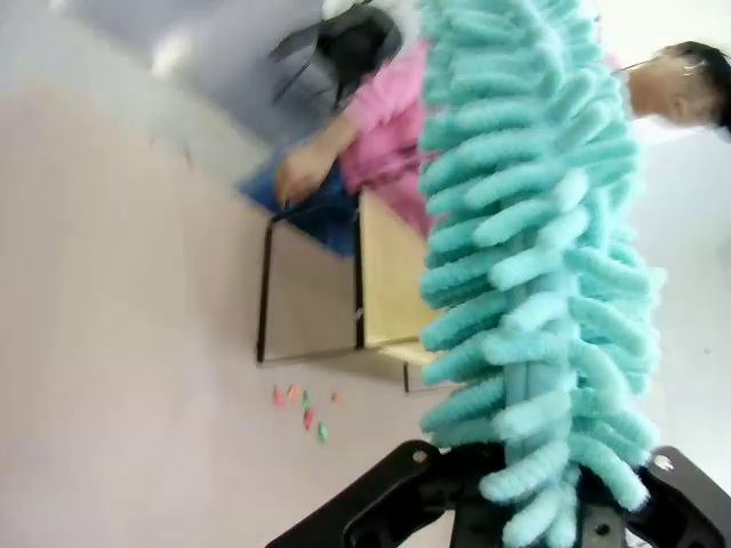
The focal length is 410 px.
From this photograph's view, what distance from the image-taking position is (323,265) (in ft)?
2.184

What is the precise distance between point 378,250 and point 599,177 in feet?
1.059

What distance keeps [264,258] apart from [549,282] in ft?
1.677

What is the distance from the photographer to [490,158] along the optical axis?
106mm

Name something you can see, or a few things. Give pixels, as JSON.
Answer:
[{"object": "soft duster", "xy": [537, 228]}]

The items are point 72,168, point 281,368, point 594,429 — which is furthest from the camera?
point 281,368

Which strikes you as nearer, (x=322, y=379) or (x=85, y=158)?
(x=85, y=158)

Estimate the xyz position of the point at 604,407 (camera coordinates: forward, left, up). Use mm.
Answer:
(84, -54, -26)

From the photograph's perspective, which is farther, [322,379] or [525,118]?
[322,379]

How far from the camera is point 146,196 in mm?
425

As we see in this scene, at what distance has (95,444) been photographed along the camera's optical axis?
303mm

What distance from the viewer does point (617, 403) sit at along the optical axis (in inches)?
3.25

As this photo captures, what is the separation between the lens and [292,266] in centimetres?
60.2

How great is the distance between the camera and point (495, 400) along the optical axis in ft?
0.338

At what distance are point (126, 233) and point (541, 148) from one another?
0.431 m

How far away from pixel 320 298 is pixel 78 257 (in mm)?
369

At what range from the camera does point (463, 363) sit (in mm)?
109

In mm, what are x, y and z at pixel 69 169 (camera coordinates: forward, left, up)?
(341, 325, 134)
